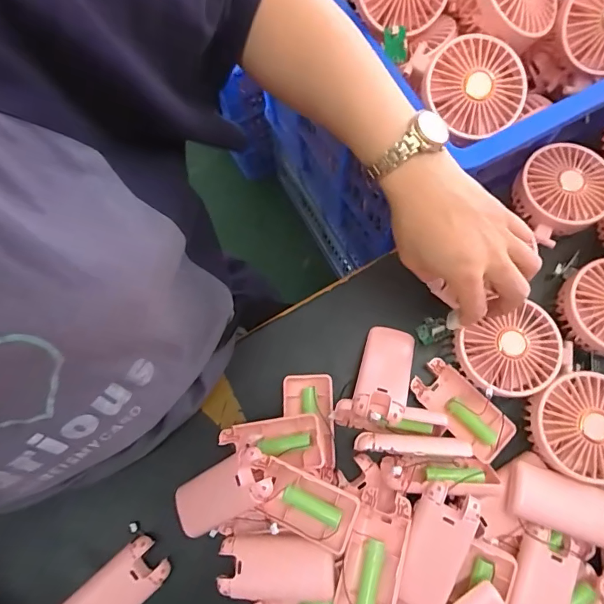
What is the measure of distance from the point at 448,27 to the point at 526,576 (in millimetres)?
483

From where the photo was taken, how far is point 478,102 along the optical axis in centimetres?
36.0

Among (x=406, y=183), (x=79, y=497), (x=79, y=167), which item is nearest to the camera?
(x=79, y=167)

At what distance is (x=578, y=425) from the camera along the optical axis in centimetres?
34.4

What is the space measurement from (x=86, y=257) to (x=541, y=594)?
1.302ft

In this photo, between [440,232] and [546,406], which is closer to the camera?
[440,232]

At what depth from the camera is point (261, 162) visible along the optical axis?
1.147 meters

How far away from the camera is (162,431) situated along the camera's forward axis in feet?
1.241

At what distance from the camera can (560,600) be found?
320mm

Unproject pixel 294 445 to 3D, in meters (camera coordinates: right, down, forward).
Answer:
(-0.007, 0.123, 0.363)

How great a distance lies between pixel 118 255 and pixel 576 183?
411mm

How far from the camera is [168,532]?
377 mm

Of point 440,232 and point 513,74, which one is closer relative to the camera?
point 440,232

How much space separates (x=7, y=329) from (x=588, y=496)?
16.86 inches

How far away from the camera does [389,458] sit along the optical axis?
1.247 feet

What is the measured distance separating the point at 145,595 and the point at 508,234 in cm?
40.9

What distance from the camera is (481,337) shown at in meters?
0.367

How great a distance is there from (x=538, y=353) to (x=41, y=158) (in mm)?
387

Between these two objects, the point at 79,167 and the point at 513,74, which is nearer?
the point at 79,167

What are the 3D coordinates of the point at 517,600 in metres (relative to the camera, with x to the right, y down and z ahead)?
(0.162, 0.224, 0.314)

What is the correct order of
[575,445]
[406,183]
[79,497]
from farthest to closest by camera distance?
[79,497] → [575,445] → [406,183]

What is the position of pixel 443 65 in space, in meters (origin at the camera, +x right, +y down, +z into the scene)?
(0.122, -0.204, 0.360)

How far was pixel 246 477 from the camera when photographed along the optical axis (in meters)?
0.347
